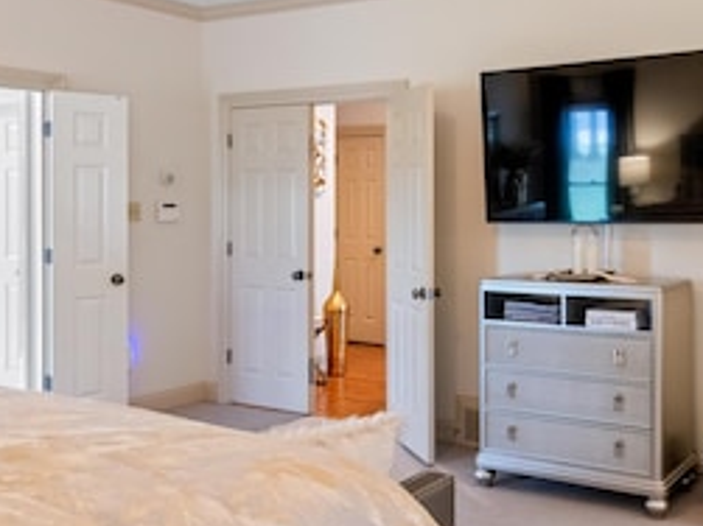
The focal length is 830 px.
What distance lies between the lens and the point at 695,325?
381 centimetres

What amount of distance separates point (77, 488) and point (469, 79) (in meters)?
3.75

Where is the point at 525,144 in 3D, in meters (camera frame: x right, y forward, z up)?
(0.91, 4.21, 0.62)

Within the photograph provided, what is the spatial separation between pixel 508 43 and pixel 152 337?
303 centimetres

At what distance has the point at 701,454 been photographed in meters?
3.84

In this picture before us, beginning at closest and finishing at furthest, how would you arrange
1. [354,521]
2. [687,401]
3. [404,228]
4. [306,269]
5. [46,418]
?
[354,521] → [46,418] → [687,401] → [404,228] → [306,269]

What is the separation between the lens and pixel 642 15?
13.0ft

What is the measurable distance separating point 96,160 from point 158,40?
0.96 meters

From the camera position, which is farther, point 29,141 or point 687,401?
point 29,141

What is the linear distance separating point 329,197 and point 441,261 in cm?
324

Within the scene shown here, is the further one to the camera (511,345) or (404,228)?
(404,228)

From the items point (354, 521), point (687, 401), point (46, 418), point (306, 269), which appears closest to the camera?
point (354, 521)

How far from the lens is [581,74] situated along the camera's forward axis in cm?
394

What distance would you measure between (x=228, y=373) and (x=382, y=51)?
8.13ft

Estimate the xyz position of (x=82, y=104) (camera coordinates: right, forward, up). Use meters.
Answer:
(-1.48, 5.40, 0.93)

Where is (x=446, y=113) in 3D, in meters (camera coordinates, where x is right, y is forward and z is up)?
(0.57, 4.77, 0.86)

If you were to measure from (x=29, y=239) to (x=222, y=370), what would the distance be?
1446 mm

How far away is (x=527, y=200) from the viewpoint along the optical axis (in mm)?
4240

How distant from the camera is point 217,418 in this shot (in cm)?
564

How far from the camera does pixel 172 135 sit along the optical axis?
19.6 feet

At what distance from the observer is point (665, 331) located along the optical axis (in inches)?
138

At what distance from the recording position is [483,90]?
4.38m
